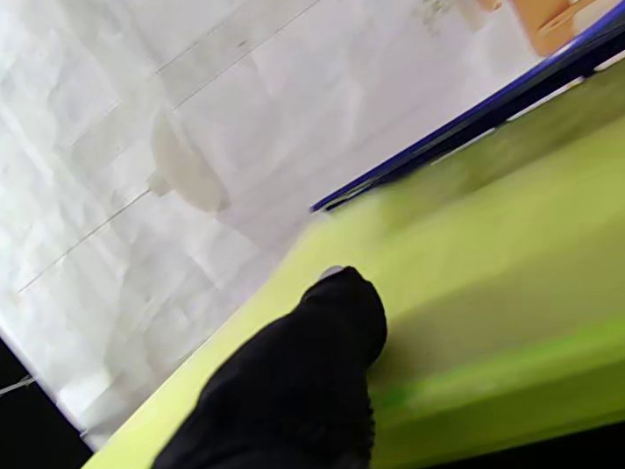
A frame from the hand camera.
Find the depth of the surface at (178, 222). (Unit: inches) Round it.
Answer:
27
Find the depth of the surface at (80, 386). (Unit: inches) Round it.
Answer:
34
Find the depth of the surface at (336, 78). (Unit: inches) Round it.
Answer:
23
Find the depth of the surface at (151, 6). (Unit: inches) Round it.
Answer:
25
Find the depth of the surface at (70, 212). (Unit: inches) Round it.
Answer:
30
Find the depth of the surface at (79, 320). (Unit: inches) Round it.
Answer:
32
